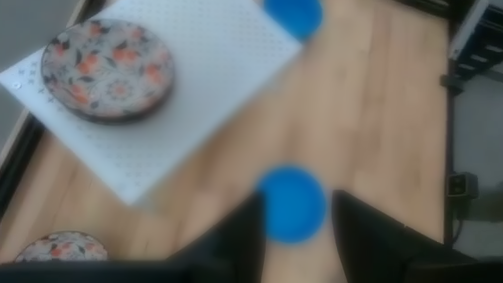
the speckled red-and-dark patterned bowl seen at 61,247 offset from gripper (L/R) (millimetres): 307 left
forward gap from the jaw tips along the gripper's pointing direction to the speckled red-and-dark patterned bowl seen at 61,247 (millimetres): 230
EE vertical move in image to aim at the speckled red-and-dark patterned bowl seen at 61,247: down
